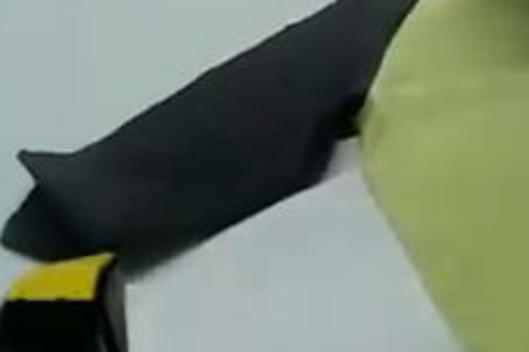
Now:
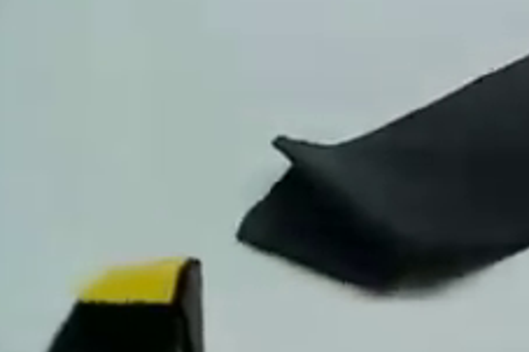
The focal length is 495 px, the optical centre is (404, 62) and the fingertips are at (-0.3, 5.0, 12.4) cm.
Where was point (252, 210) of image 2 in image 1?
[11, 219]
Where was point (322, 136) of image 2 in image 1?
[62, 145]
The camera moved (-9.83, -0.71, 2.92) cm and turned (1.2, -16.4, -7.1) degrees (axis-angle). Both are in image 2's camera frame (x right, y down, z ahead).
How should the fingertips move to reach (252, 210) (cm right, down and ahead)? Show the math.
In image 1: (11, 219)
Lens distortion: too large to triangulate
Estimated depth ~ 25.5 cm
Right of the camera ~ -8.4 cm
Down from the camera ~ 8.2 cm
From the fingertips = (right, down, depth) - fingertips = (-8.4, 8.2, 25.5) - (-0.3, 5.0, 12.4) = (-8.1, 3.2, 13.1) cm
Between the fingers? no
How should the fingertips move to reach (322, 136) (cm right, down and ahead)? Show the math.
In image 1: (62, 145)
Lens distortion: too large to triangulate
Estimated depth ~ 30.7 cm
Right of the camera ~ -5.2 cm
Down from the camera ~ 4.7 cm
From the fingertips = (right, down, depth) - fingertips = (-5.2, 4.7, 30.7) - (-0.3, 5.0, 12.4) = (-4.9, -0.3, 18.3) cm
Between the fingers? no
